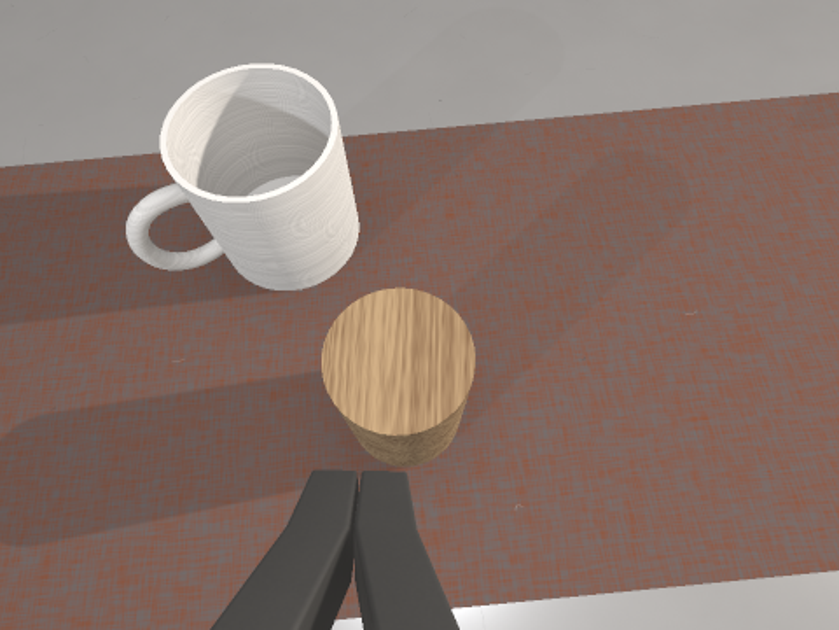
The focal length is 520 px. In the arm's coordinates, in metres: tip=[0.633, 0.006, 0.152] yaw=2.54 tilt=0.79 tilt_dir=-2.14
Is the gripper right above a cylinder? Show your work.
Cylinder: at (399, 373)
Going straight down, the gripper lands at: (395, 521)
Offset right in the picture ≈ 0.005 m
Offset up in the picture ≈ 0.049 m
Picture right, in the arm's axes = (cos(yaw), sin(yaw)) = (cos(2.54), sin(2.54)) = (-0.824, 0.566)
Picture up, in the arm's axes = (-sin(yaw), cos(yaw)) = (-0.566, -0.824)
Move = offset right * picture right + offset up * picture up = 0.005 * (-0.824, 0.566) + 0.049 * (-0.566, -0.824) = (-0.032, -0.038) m
New position = tip + move = (0.633, 0.006) + (-0.032, -0.038) = (0.601, -0.032) m
Length of the move = sqrt((-0.032)^2 + (-0.038)^2) = 0.050 m
Lined up (within 0.02 m)? 0.050 >= 0.02, so no
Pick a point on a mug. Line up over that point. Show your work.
Mug: at (254, 154)
Going straight down, the gripper lands at: (395, 521)
Offset right in the picture ≈ -0.089 m
Offset up in the picture ≈ 0.201 m
Picture right, in the arm's axes = (cos(yaw), sin(yaw)) = (cos(2.54), sin(2.54)) = (-0.824, 0.566)
Picture up, in the arm's axes = (-sin(yaw), cos(yaw)) = (-0.566, -0.824)
Move = offset right * picture right + offset up * picture up = -0.089 * (-0.824, 0.566) + 0.201 * (-0.566, -0.824) = (-0.040, -0.216) m
New position = tip + move = (0.633, 0.006) + (-0.040, -0.216) = (0.593, -0.210) m
Length of the move = sqrt((-0.040)^2 + (-0.216)^2) = 0.220 m
Lined up already (within 0.02 m)? 0.220 >= 0.02, so no
